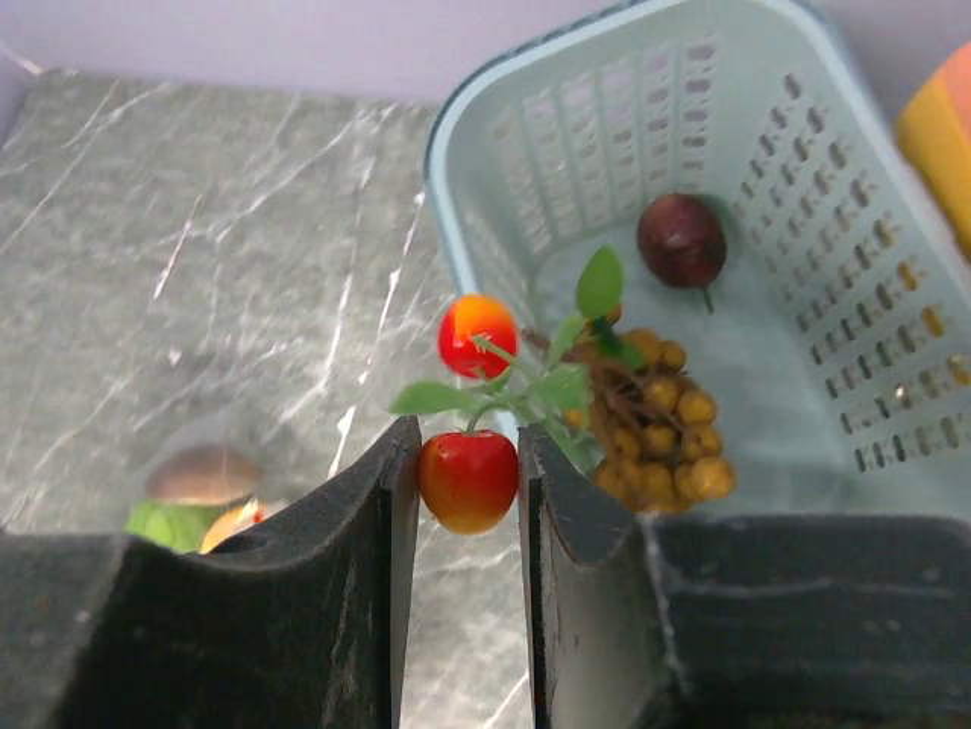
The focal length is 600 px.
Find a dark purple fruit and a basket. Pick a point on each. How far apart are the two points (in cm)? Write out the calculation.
Dark purple fruit: pixel (680, 240), depth ≈ 37.6 cm
Basket: pixel (850, 306), depth ≈ 31.1 cm
Gap across the image ≈ 8.4 cm
Depth gap = 37.6 − 31.1 = 6.5 cm
Distance = √(gap across the image² + depth gap²) = √(8.4² + 6.5²) = 10.6 cm
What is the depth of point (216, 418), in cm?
48.5
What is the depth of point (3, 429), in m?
0.534
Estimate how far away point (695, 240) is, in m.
0.374
